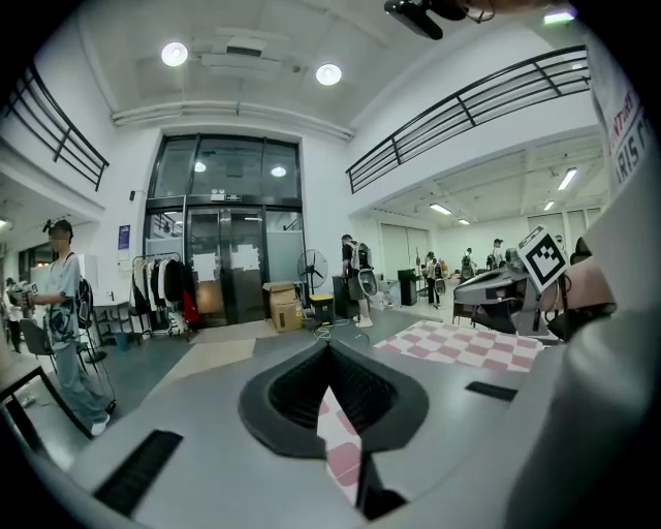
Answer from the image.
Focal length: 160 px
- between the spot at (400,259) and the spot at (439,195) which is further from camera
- the spot at (400,259)
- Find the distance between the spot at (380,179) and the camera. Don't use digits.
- two hundred eighty-three centimetres
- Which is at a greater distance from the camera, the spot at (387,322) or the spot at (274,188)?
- the spot at (274,188)
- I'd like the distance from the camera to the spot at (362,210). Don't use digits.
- three hundred fifty-three centimetres
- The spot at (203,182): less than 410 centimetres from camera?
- yes
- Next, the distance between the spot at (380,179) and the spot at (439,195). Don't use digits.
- one hundred fifty-eight centimetres
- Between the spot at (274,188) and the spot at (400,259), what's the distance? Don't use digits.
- four hundred twenty-seven centimetres
